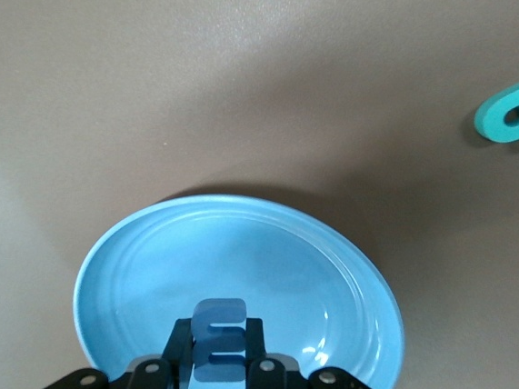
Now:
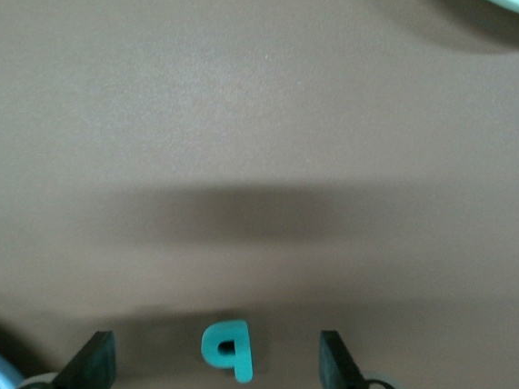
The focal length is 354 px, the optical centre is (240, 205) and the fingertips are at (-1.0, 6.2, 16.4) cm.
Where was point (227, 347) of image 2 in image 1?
[511, 117]
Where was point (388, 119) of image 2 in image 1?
out of view
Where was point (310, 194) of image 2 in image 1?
out of view
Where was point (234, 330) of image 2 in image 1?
out of view
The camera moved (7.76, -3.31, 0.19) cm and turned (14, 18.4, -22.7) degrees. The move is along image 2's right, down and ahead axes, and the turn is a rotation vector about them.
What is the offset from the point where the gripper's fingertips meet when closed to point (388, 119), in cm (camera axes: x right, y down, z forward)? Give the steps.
In image 1: out of view, so can't triangulate
Estimated depth ≈ 17.5 cm
Right of the camera = (x - centre x) * depth / focal length = (388 - 240) * 17.5 / 354 = 7.3 cm
Down from the camera = (y - centre y) * depth / focal length = (119 - 205) * 17.5 / 354 = -4.3 cm
From the fingertips = (right, down, depth) - fingertips = (7.3, -4.3, 17.5) - (-1.0, 6.2, 16.4) = (8.3, -10.5, 1.1) cm
Would closing now pinch that exact spot? no
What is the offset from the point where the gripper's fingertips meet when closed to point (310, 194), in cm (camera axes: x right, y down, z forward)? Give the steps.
In image 1: out of view, so can't triangulate
Estimated depth ≈ 17.9 cm
Right of the camera = (x - centre x) * depth / focal length = (310 - 240) * 17.9 / 354 = 3.5 cm
Down from the camera = (y - centre y) * depth / focal length = (194 - 205) * 17.9 / 354 = -0.6 cm
From the fingertips = (right, down, depth) - fingertips = (3.5, -0.6, 17.9) - (-1.0, 6.2, 16.4) = (4.5, -6.8, 1.5) cm
Would closing now pinch that exact spot? no
